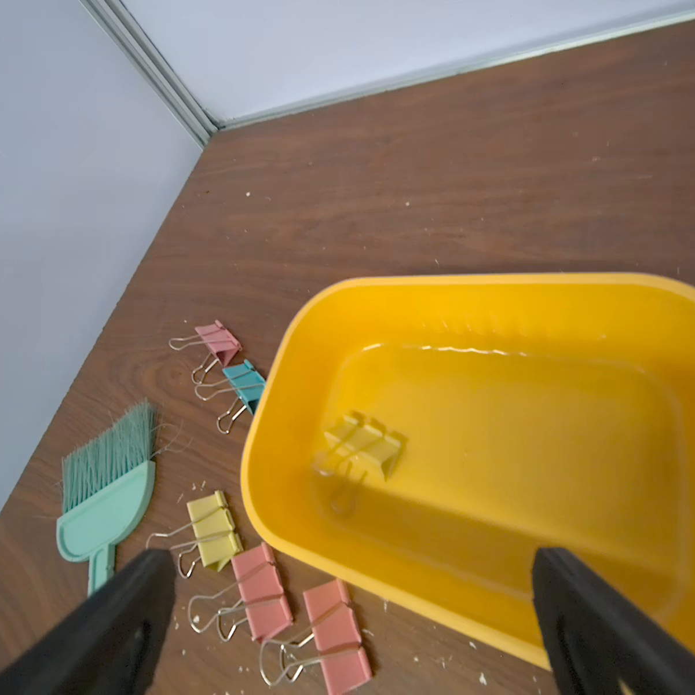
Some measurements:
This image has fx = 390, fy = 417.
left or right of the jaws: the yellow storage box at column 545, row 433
Right
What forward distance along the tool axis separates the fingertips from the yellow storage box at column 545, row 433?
133mm
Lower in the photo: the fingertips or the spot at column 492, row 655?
The spot at column 492, row 655
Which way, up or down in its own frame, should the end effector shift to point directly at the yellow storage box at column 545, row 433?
Down
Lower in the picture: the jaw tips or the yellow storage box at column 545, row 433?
The jaw tips
